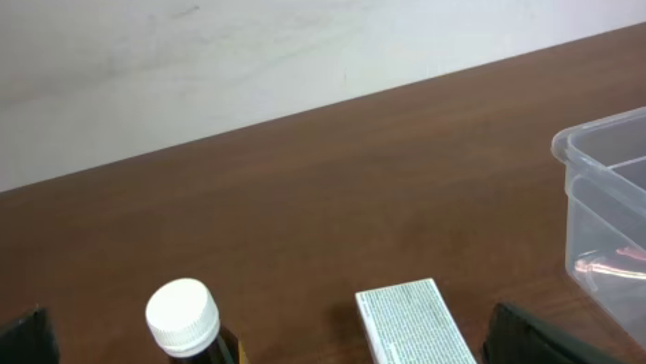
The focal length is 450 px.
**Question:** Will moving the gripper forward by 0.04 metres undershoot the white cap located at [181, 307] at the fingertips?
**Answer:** yes

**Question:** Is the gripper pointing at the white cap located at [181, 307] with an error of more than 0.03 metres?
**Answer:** yes

